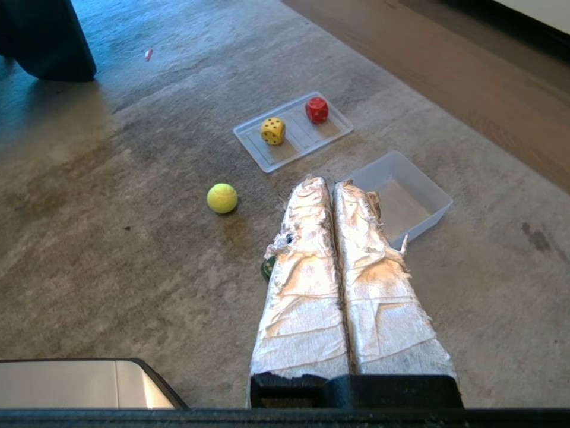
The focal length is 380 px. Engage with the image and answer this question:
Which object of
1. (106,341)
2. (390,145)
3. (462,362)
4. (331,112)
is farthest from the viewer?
(331,112)

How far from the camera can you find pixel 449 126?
3.184ft

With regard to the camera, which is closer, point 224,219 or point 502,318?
point 502,318

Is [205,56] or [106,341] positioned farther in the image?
[205,56]

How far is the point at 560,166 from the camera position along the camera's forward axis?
87.6 centimetres

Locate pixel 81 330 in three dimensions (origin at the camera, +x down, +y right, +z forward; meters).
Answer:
(0.225, -0.392, 0.744)

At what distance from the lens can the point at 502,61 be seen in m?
1.11

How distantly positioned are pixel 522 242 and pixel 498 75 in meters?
0.56

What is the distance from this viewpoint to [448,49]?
1.16 m

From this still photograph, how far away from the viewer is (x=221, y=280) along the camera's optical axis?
77.7 centimetres

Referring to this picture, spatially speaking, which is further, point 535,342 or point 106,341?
point 106,341

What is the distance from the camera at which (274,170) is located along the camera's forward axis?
926 mm

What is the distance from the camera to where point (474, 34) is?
3.924ft

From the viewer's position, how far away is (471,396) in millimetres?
621

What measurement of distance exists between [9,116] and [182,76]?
508mm

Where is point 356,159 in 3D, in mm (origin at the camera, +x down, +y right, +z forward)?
(-132, 175, 927)

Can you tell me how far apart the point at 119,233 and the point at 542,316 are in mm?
876

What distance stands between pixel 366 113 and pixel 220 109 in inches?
15.82

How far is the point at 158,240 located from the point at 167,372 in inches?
11.12

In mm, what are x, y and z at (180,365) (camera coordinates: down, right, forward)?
(273, -187, 691)

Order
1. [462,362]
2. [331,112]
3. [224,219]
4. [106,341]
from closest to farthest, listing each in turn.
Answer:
[462,362] → [106,341] → [224,219] → [331,112]

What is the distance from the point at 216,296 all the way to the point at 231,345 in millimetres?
102

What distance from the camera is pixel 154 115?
1.08 metres
